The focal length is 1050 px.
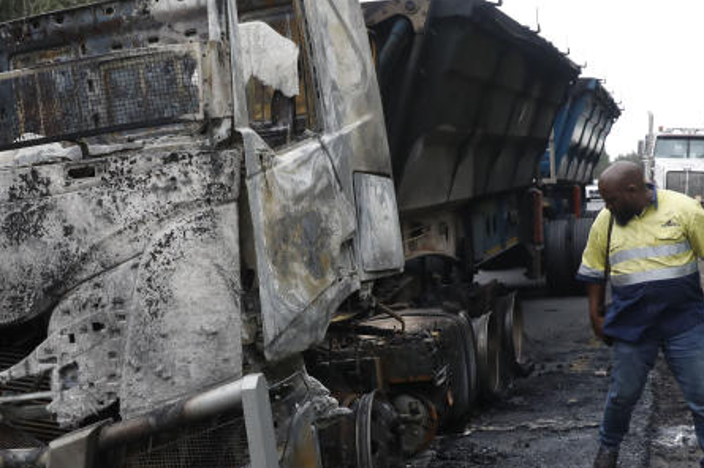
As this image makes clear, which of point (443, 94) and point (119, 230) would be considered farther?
point (443, 94)

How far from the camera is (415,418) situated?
5.54 m

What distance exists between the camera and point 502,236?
30.1ft

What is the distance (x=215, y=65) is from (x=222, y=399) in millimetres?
1092

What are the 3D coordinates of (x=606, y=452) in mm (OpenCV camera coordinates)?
(1241, 1074, 5196)

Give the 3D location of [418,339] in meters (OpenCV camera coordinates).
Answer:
(0.34, 0.54, 5.42)

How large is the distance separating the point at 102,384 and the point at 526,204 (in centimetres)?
752

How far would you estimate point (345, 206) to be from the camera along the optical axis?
4.40 metres

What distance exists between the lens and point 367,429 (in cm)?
407

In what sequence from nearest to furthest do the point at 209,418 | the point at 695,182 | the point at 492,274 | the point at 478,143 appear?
the point at 209,418
the point at 478,143
the point at 492,274
the point at 695,182

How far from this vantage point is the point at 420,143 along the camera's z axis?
5879 millimetres

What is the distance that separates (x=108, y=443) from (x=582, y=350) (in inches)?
260

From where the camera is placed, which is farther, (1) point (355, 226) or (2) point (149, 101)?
(1) point (355, 226)

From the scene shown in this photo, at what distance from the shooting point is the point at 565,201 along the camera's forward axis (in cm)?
1207

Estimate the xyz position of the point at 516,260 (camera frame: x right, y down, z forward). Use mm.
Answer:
(1582, 259, 10317)

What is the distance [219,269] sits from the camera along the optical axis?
3332mm

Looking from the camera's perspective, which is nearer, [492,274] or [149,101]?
[149,101]

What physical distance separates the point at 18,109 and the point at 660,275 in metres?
2.99

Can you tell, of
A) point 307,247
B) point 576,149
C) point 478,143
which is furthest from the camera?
point 576,149

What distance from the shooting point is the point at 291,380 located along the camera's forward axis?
377 cm

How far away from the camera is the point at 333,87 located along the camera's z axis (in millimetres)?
4587

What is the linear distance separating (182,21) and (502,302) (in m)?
3.77

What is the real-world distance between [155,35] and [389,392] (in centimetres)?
217
